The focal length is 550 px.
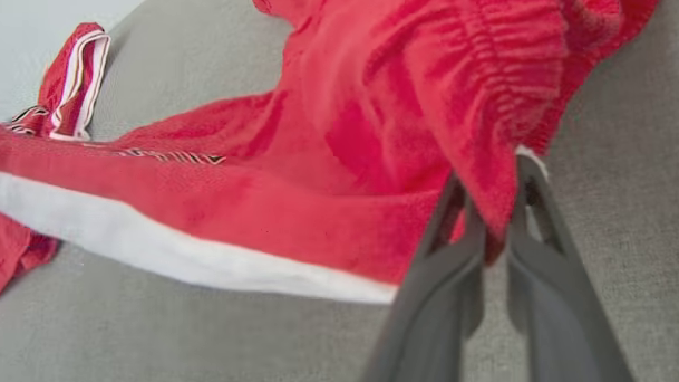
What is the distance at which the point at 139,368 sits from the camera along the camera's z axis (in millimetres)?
328

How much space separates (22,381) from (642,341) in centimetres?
40.3

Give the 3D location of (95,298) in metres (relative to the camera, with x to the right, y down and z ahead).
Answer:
(-0.142, 0.063, 0.380)

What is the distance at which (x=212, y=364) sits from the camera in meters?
0.286

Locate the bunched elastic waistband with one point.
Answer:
(508, 61)

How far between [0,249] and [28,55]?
0.634 metres

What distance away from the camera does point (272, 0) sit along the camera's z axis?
0.333 metres

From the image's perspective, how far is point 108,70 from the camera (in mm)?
538

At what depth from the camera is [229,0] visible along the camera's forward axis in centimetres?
41.6

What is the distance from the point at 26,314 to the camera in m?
0.450

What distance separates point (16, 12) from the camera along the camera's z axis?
88.6 centimetres

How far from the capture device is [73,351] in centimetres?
38.3

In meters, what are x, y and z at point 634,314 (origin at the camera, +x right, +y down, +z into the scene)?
(0.085, 0.037, 0.150)
